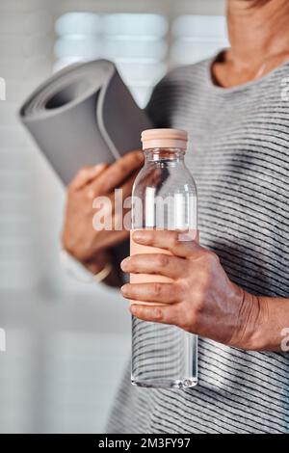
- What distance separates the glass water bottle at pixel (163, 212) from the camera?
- approximately 1108mm
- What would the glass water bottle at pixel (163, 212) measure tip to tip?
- approximately 243mm
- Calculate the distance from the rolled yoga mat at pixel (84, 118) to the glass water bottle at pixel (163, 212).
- approximately 239mm
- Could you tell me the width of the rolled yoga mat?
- approximately 116mm
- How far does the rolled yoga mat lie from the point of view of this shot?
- approximately 1304mm
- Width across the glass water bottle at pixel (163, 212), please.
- approximately 64mm
